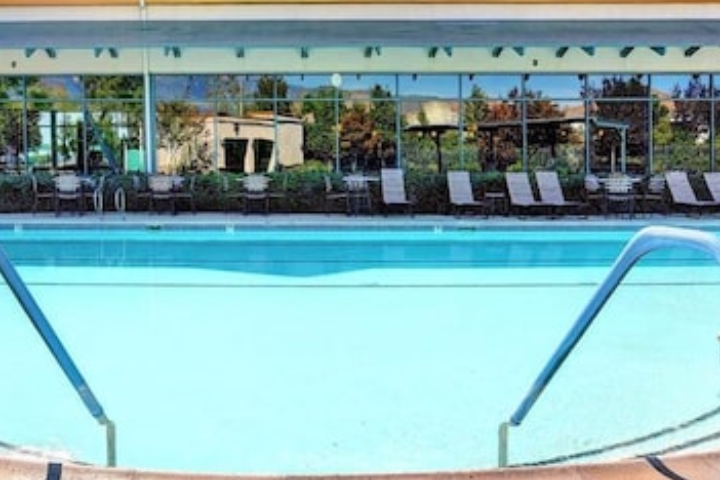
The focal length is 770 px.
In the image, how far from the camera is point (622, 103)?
16.8 metres

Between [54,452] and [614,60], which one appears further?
[614,60]

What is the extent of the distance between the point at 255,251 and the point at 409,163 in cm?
592

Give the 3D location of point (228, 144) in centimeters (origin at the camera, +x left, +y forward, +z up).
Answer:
(283, 1632, 206)

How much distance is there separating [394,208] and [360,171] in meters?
1.90

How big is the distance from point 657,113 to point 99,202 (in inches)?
465

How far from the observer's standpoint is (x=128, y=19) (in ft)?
51.1

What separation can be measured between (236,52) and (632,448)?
43.0 ft

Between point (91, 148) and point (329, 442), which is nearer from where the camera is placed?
point (329, 442)

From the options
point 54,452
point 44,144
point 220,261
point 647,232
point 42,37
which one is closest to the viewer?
point 647,232

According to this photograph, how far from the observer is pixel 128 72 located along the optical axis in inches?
633

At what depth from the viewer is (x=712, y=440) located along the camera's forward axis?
4580 mm

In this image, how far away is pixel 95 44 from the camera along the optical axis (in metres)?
13.8

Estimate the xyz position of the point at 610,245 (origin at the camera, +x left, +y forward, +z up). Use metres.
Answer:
(-3.82, 12.05, -0.06)

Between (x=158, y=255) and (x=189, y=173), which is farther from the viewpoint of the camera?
(x=189, y=173)

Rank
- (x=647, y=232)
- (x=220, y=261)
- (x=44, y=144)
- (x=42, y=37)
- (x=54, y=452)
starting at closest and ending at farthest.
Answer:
(x=647, y=232) < (x=54, y=452) < (x=220, y=261) < (x=42, y=37) < (x=44, y=144)

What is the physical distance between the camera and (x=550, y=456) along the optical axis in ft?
15.4

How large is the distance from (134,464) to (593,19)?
14.4m

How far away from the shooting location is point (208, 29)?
14.3 meters

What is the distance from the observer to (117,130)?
641 inches

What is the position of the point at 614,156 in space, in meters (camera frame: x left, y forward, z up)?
(-5.50, 16.93, 1.83)

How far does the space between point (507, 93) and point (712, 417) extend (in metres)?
12.4

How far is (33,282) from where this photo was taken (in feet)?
31.1
